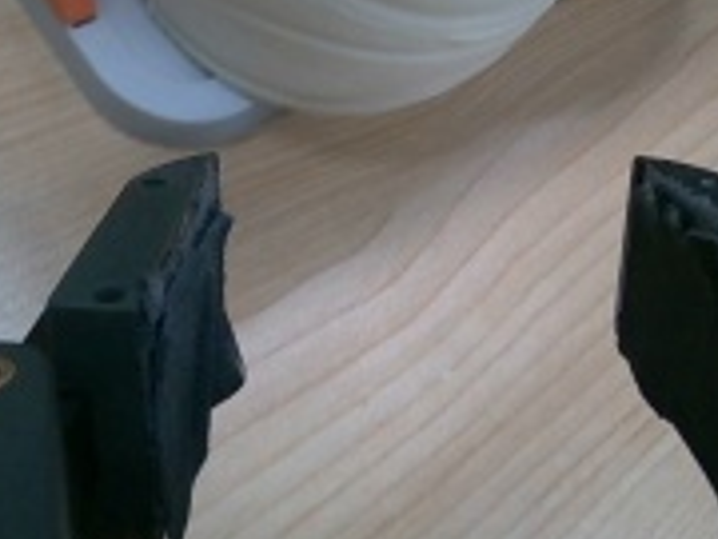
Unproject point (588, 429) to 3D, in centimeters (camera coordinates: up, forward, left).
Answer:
(-3.5, 19.3, -5.0)

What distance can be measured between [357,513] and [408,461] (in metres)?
0.015

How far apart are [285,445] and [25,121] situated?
81 mm

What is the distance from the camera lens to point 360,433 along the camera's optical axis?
17.4cm

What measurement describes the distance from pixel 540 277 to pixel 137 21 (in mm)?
105

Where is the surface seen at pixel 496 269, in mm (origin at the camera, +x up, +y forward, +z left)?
(0, 197, -31)

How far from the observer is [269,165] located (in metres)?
0.184

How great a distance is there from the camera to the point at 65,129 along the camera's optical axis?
17.0cm

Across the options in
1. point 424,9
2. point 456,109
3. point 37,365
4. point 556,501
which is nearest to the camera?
point 37,365

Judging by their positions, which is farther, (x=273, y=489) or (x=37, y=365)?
(x=273, y=489)

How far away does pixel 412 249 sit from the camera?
0.626ft

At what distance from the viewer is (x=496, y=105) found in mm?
212

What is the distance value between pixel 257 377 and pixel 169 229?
8.6cm

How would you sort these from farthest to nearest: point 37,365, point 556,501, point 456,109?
point 456,109 → point 556,501 → point 37,365

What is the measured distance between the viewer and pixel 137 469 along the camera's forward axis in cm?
7.8

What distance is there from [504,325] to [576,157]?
0.051 meters

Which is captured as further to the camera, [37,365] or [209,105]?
[209,105]

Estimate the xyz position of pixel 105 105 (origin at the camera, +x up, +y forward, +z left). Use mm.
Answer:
(33, 170, 51)

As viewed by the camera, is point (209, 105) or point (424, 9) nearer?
point (424, 9)

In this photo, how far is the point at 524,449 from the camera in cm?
18.5

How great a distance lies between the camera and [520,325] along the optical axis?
0.195 meters

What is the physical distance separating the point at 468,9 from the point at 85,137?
8.0cm

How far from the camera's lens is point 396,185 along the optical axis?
7.65 inches
